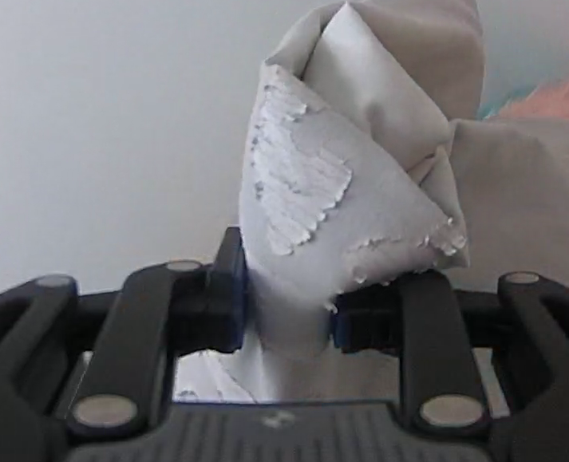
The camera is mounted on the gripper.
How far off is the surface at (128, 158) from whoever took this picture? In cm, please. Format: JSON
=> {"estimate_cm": 129.6}
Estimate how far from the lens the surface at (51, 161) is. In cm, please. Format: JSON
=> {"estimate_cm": 128.5}
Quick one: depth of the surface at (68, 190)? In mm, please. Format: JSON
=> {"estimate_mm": 1310}
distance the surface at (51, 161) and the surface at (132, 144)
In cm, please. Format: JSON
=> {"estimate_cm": 19.9}
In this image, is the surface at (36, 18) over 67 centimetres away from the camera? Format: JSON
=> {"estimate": true}
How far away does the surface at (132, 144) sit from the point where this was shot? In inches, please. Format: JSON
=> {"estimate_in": 50.6}
